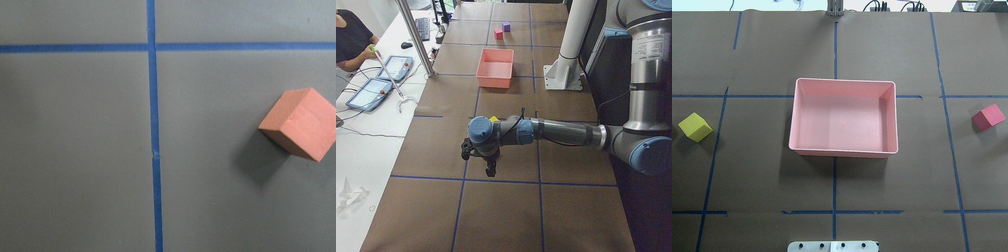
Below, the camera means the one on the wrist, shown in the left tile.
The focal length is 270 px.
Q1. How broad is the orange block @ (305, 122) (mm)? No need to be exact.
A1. 83 millimeters

